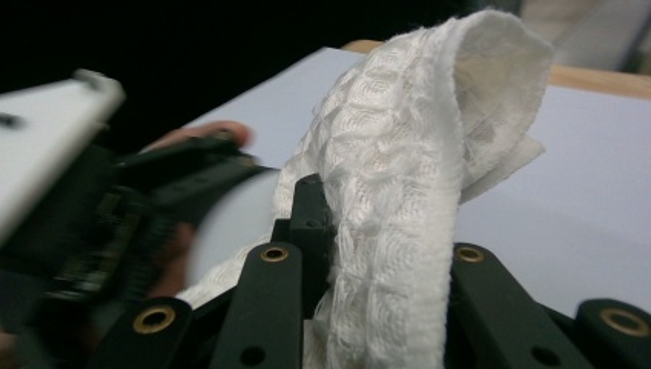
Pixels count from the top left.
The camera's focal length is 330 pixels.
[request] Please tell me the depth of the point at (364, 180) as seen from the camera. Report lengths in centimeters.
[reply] 7.8 cm
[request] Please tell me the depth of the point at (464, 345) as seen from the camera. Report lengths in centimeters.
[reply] 6.4 cm
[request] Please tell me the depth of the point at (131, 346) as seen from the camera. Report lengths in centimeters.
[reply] 5.1 cm
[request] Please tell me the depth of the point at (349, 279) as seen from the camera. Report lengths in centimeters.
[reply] 7.3 cm
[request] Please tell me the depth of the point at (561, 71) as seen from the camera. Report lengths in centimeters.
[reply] 42.2 cm
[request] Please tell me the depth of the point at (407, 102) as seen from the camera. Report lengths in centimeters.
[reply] 7.7 cm
